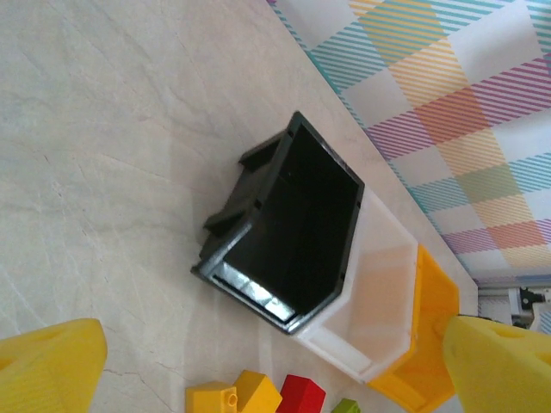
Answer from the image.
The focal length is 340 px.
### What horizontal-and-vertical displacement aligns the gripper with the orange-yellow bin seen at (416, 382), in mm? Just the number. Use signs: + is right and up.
(+177, -298)

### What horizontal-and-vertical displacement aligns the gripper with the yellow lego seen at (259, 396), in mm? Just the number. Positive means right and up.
(-10, -205)

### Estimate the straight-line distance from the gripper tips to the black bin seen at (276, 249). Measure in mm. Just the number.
289

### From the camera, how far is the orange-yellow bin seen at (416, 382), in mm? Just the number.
408

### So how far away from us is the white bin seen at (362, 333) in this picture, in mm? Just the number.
409

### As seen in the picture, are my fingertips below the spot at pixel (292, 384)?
no

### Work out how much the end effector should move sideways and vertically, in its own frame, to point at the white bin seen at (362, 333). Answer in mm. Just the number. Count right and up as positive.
(+112, -244)

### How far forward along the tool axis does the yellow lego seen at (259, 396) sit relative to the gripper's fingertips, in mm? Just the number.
124

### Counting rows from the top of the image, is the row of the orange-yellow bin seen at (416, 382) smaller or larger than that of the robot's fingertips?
larger

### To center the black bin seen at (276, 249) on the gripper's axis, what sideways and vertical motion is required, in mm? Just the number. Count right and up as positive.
(+7, -138)

